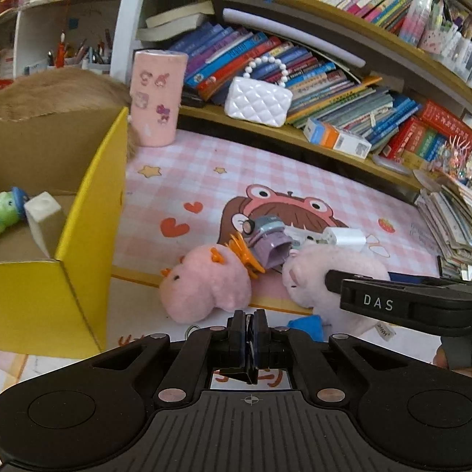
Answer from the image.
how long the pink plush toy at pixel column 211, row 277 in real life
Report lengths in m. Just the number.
0.072

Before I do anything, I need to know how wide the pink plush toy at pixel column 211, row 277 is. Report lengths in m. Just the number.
0.051

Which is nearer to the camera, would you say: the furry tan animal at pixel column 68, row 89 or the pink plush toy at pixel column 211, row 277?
pink plush toy

